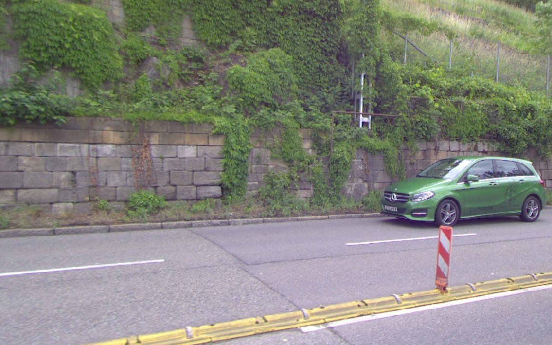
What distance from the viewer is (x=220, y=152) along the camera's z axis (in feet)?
36.9

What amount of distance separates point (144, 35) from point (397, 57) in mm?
8381

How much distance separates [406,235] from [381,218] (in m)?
2.50

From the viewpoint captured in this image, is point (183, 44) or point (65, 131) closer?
point (65, 131)

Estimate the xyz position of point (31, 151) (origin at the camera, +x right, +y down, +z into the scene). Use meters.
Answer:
(-4.63, -0.40, 9.97)

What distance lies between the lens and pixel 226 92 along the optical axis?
12.1m

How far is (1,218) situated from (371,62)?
9325 mm

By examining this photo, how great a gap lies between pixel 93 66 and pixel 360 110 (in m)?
6.89

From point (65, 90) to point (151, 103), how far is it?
5.70 ft

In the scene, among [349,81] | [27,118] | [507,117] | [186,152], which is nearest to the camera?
[27,118]

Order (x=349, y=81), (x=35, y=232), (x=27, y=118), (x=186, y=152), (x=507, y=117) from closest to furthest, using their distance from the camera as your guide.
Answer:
(x=35, y=232) < (x=27, y=118) < (x=186, y=152) < (x=349, y=81) < (x=507, y=117)

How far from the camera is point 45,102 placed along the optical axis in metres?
9.81

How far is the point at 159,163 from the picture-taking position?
1080cm

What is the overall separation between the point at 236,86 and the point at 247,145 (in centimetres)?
152

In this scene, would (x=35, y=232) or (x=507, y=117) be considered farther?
(x=507, y=117)

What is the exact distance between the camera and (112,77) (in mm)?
11598

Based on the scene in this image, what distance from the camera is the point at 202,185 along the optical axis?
11.1m

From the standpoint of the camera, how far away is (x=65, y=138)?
33.4 feet

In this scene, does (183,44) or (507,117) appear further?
(507,117)

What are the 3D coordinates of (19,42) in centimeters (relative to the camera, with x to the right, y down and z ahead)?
(-503, -251, 1024)

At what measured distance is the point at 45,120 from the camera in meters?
10.1

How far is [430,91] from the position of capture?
1407 centimetres

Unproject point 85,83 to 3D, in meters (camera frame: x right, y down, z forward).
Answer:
(-4.12, -1.89, 11.16)
